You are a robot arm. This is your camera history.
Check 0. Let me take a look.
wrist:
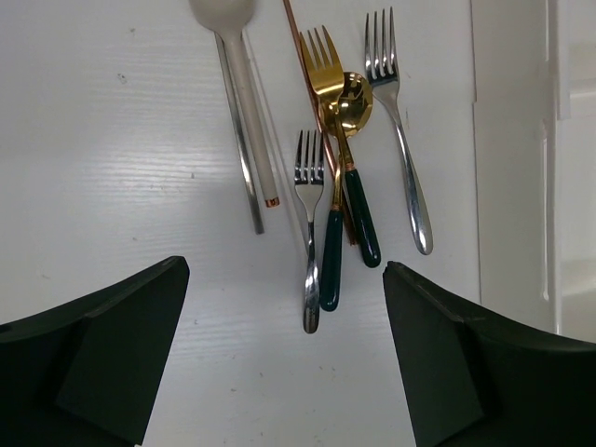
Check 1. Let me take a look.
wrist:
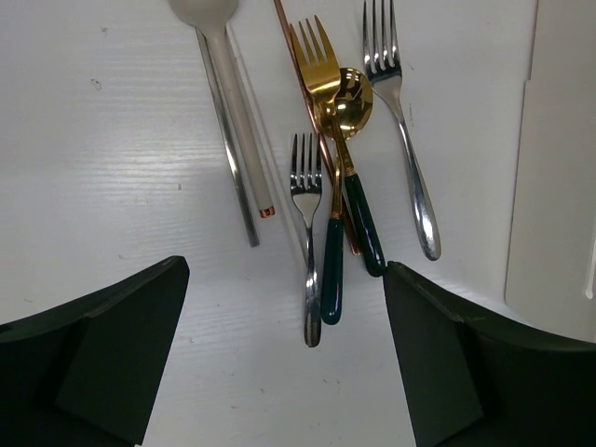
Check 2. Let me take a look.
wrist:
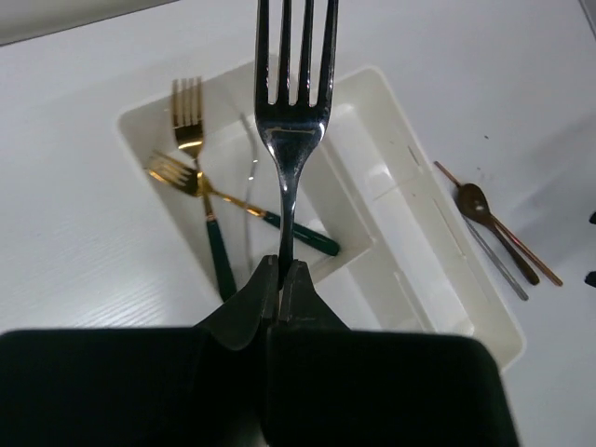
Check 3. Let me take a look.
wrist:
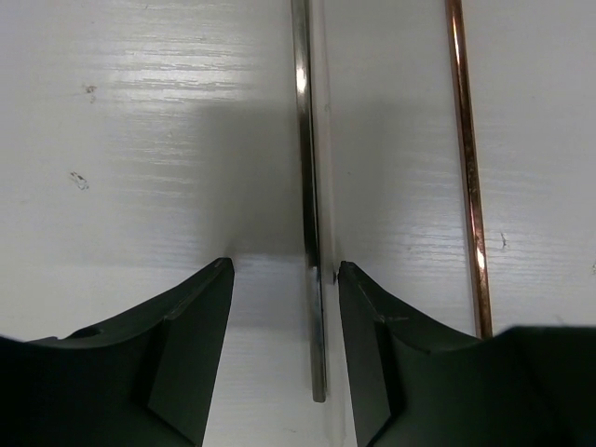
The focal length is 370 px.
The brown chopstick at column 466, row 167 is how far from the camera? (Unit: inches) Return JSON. {"answer_in": 5.4}
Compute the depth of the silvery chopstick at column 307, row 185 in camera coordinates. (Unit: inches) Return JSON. {"answer_in": 5.4}
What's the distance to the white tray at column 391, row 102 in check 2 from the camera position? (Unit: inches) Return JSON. {"answer_in": 13.6}
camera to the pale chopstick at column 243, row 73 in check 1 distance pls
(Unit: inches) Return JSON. {"answer_in": 9.6}
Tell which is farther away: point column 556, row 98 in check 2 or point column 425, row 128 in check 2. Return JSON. {"answer": "point column 556, row 98 in check 2"}
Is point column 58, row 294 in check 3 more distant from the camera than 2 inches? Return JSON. {"answer": true}
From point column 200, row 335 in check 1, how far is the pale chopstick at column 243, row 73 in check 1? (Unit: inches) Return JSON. {"answer_in": 7.6}
